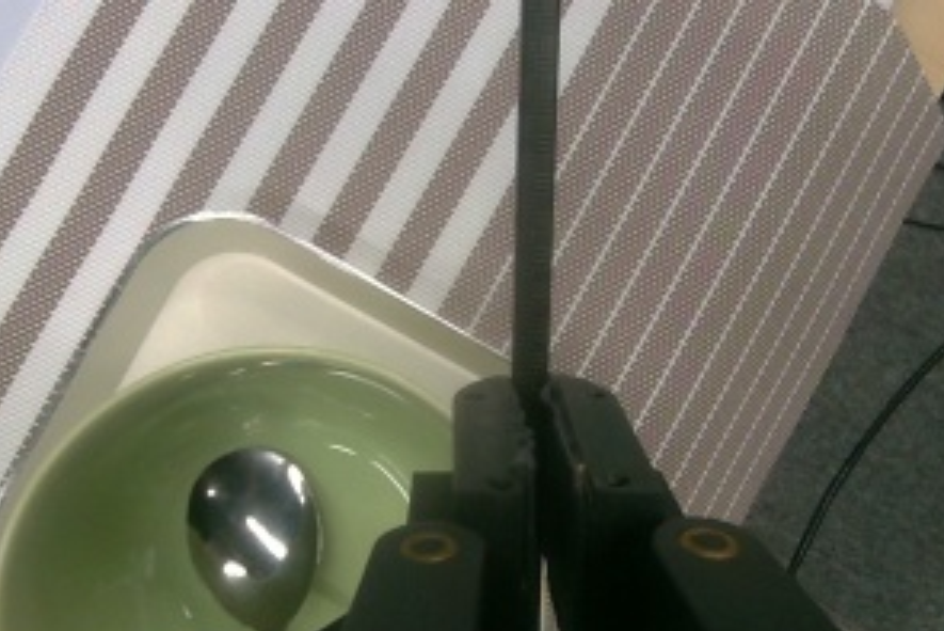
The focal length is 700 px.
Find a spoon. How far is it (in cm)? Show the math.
Pixel: (251, 510)
Endpoints: (254, 450), (254, 626)
Span in the image = 626 - 450 = 176 px
Actual span: about 4.8 cm
Depth = focal length * actual span / span in the image = 700 * 4.8 / 176 = 19.1 cm
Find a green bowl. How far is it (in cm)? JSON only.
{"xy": [97, 600], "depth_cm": 17.5}
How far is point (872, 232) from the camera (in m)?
0.27
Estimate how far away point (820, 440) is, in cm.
94.2
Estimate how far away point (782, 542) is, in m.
0.94
